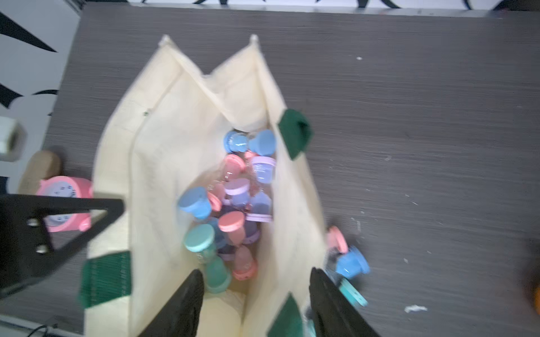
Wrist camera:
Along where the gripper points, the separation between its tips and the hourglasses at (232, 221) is 16 centimetres.
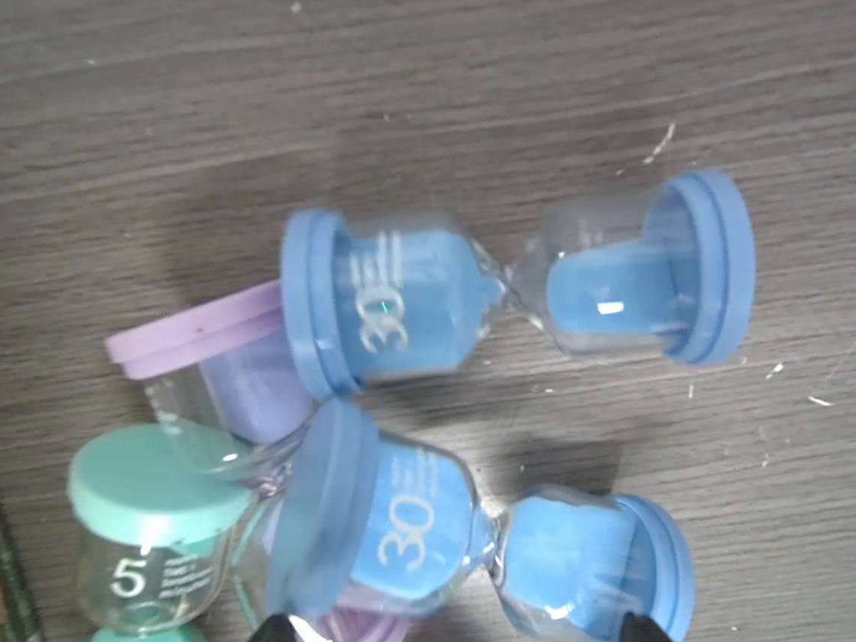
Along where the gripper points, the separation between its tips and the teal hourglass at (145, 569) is 3 centimetres.
